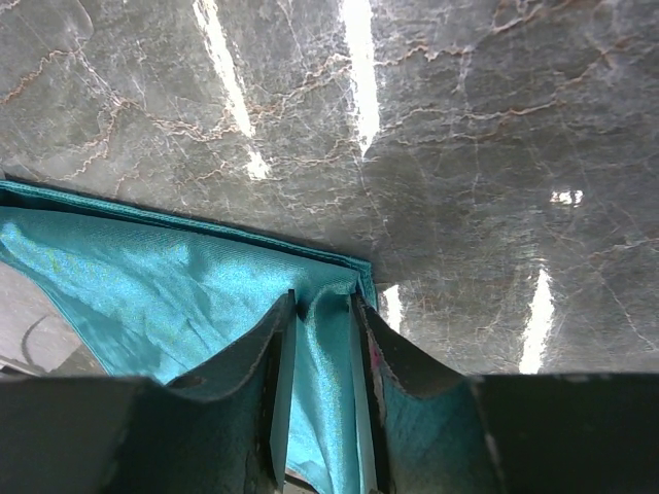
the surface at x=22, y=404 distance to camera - 3.2 cm.
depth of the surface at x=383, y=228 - 12.8 cm.
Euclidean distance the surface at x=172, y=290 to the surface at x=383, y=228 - 12.4 cm.
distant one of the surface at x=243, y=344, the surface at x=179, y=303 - The surface at x=179, y=303.
